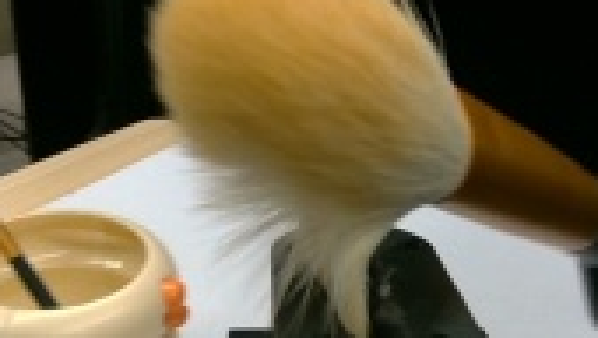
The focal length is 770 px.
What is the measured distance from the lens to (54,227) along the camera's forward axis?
13.93 inches

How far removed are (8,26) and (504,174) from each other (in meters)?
1.882

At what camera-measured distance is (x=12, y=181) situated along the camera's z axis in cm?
63.0

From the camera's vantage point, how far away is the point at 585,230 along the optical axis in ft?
0.403

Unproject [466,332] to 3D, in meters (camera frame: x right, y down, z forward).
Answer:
(0.018, 0.018, 0.081)

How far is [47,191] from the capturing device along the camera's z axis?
0.613m

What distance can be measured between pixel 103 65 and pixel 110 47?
1.88 inches

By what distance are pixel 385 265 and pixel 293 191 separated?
0.026 metres

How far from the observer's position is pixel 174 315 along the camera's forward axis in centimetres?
31.3

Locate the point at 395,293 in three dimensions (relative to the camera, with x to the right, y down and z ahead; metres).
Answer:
(0.011, 0.015, 0.090)

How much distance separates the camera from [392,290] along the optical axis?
0.091 m

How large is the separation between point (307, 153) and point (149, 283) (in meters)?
0.246

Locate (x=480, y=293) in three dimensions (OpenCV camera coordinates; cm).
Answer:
(11.7, 8.2, 49.2)

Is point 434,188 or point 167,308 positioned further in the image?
point 167,308

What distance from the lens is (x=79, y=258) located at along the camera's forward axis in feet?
1.173

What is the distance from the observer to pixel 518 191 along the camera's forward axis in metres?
0.099

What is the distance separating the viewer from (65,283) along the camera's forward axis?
14.15 inches

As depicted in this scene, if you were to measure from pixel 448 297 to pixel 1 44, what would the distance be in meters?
1.891
